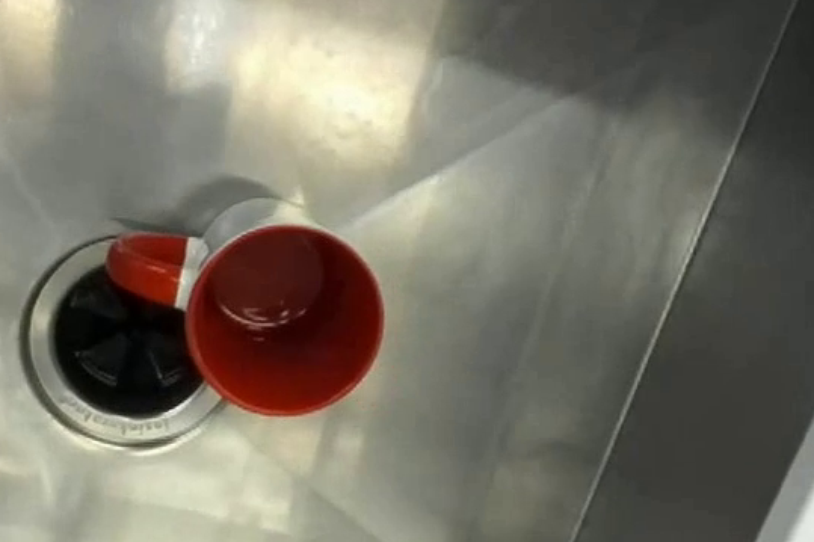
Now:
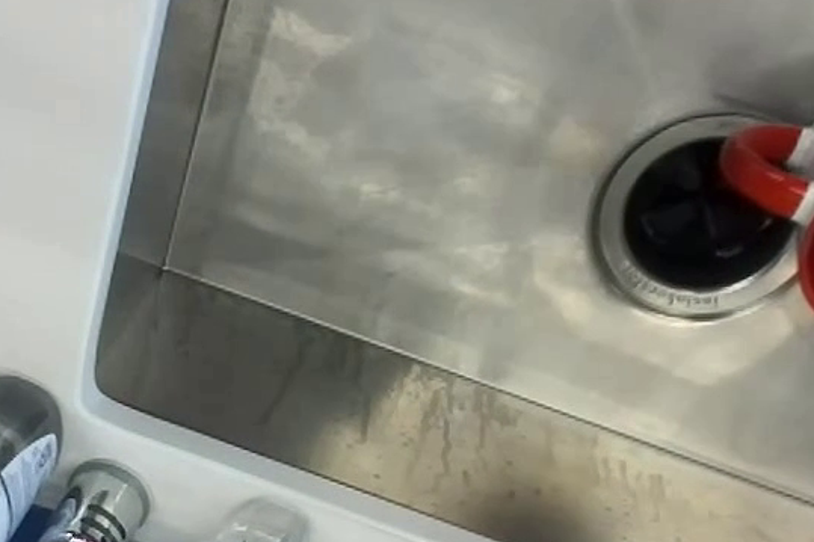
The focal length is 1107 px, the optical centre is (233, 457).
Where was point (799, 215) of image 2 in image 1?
[179, 301]
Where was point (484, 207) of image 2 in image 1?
out of view
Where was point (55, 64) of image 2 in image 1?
out of view
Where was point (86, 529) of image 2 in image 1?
out of view
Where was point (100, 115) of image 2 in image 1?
out of view
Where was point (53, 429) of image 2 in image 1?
out of view
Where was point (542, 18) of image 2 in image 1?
out of view
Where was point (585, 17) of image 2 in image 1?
out of view
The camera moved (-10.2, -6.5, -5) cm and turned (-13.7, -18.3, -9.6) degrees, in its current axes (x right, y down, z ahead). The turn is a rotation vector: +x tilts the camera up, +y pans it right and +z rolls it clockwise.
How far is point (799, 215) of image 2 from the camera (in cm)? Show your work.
Match in image 1: (179, 301)
Lens distortion: small
With the camera's turn undone = (179, 301) rotated by (13.7, 18.3, 9.6) degrees = (604, 26)
Disparity in x = 604 − 799 = -195 px
Pixels from centre = 604 − 233 = 371 px
Depth = (focal length × move right − pixels from centre × move ahead) ÷ disparity = (1107 × (-10.2) − 371 × (-5)) ÷ (-195) = (-11291.4 − (-1855)) ÷ (-195) = -9436.4 ÷ (-195) = 48.4 cm
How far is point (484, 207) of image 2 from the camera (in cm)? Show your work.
Match in image 1: out of view, so can't triangulate
Depth ≈ 62.5 cm
